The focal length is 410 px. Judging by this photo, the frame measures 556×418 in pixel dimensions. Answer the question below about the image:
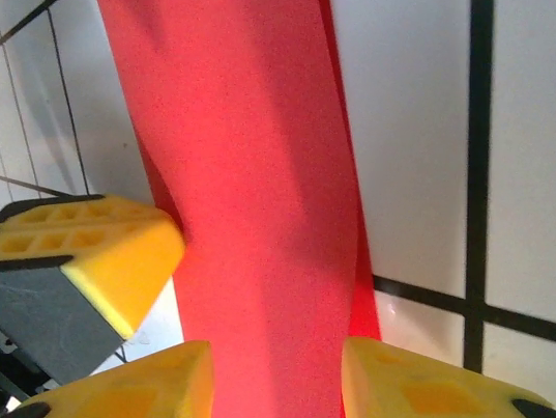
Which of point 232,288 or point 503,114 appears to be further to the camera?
point 232,288

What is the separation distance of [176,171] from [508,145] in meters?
0.108

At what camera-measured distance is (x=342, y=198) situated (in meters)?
0.097

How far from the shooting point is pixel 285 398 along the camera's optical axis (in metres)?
0.135

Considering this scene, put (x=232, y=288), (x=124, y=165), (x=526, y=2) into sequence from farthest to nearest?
(x=124, y=165), (x=232, y=288), (x=526, y=2)

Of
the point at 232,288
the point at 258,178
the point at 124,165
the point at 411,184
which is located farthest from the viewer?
the point at 124,165

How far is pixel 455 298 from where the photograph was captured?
0.083 meters

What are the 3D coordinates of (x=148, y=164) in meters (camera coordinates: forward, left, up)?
(0.160, 0.051, 0.018)

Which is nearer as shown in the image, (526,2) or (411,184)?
(526,2)

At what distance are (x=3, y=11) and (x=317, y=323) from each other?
270mm

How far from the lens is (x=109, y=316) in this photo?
130mm

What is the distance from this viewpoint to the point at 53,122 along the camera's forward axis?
0.229 meters

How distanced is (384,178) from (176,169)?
0.274ft

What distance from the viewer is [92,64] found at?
0.174 meters

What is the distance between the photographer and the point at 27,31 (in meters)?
0.223

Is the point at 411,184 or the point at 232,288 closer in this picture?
the point at 411,184

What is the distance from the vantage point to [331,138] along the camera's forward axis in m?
0.094

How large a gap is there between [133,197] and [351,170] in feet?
0.387

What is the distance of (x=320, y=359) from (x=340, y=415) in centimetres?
1.7

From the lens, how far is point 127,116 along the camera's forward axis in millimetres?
163

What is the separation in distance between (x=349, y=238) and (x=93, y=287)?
0.263 ft

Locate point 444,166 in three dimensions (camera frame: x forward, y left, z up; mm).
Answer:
(78, -31, 8)

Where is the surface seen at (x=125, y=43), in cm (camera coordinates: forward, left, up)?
(14.8, 5.6, 6.1)
